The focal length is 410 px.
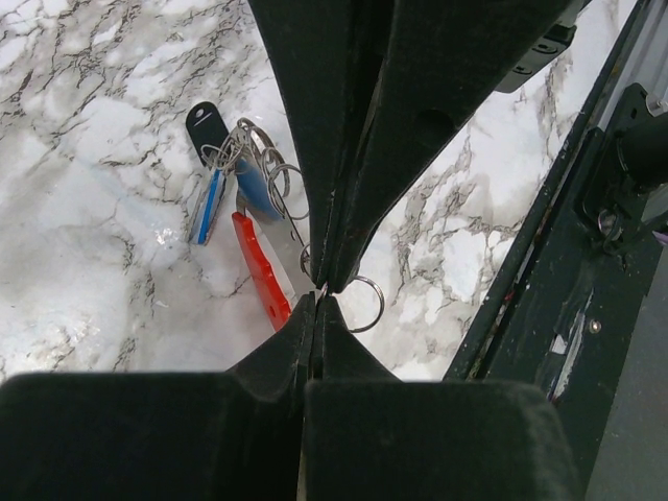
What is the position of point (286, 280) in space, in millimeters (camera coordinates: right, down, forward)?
(-30, 15, 247)

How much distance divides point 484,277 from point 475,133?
0.120 meters

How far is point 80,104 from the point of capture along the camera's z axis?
0.220 metres

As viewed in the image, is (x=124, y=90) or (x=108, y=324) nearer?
(x=108, y=324)

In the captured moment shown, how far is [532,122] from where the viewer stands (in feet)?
1.211

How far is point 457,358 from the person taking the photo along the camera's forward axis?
0.290 m

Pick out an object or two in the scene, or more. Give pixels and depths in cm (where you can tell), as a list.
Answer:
- dark tag (206, 119): 24.4 cm
- red crescent (262, 271): 21.7 cm
- thin metal ring (365, 305)

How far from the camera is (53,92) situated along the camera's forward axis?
0.708 ft

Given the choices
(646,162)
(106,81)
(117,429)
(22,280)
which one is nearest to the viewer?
(117,429)

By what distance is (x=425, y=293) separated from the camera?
0.287 meters

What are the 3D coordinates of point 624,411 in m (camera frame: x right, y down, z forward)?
(0.243, 0.132, 0.342)

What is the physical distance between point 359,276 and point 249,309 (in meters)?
0.075

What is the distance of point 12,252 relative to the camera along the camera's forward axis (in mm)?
195

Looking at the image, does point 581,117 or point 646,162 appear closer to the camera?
point 646,162

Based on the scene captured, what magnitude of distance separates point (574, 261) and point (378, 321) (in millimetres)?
206

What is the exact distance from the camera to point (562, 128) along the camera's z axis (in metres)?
0.385

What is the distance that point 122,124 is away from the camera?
227 millimetres

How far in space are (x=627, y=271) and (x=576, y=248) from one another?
6.5 centimetres
